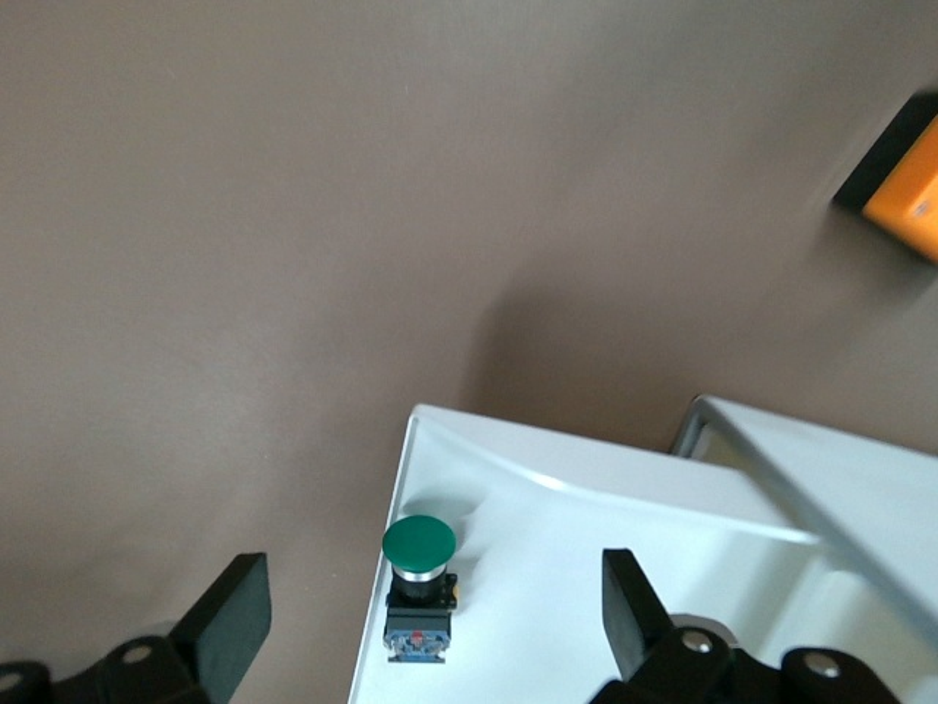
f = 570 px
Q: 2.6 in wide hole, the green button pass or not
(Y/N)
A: Y
